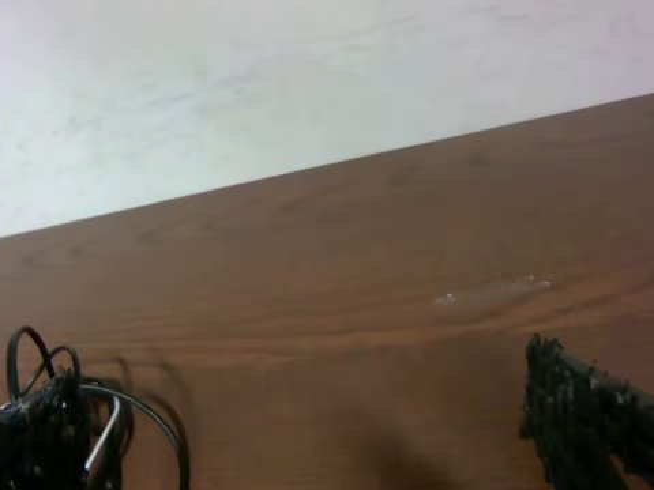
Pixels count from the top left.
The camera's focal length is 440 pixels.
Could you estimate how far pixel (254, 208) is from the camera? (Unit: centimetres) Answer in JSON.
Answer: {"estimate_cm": 55.9}
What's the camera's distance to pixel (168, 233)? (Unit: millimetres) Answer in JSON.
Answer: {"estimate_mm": 558}
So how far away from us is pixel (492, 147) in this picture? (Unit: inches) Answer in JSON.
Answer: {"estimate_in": 21.3}
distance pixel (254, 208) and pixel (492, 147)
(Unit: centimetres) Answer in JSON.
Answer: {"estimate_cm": 29.8}
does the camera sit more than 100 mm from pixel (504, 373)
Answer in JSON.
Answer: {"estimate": true}
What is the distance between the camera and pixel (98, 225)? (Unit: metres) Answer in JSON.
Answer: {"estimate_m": 0.637}
